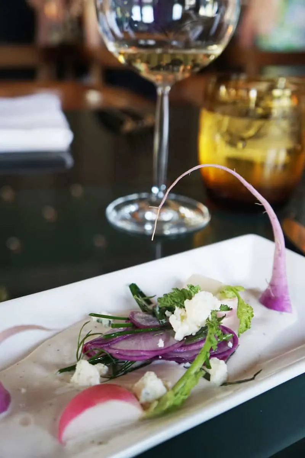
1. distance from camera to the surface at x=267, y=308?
Approximately 40.2 centimetres.
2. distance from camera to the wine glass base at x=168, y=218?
Approximately 53.3 centimetres.
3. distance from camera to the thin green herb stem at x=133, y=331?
Approximately 35.4 centimetres.
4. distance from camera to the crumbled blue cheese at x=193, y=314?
Approximately 34.4 centimetres.
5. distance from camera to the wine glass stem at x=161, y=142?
Approximately 55.2 centimetres.
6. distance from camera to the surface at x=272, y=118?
Approximately 50.7 centimetres.
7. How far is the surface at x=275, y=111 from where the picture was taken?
Approximately 50.6 centimetres.
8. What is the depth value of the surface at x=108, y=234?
Approximately 50.8 centimetres.
